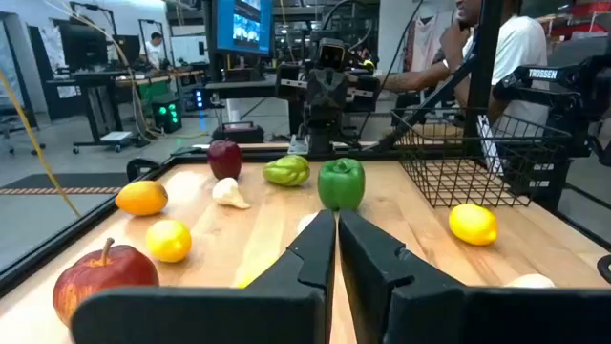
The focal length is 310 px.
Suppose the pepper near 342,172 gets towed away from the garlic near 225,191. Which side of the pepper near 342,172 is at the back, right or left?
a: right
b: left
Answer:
b
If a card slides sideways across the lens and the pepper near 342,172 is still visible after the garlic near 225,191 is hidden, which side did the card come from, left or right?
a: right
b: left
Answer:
b
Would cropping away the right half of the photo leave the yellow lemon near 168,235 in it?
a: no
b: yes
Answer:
b
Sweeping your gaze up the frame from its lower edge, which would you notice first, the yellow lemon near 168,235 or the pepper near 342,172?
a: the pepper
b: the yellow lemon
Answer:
b
